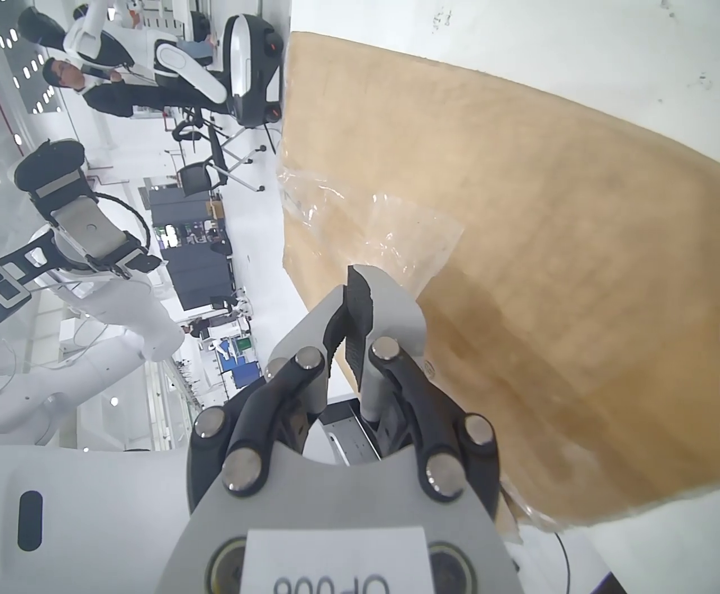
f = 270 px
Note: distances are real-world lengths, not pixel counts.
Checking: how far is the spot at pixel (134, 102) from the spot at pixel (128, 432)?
Somewhere around 5.96 m.

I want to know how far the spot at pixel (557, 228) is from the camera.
Estimated at 0.08 m.

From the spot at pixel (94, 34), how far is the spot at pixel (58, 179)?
That's roughly 1.95 m.

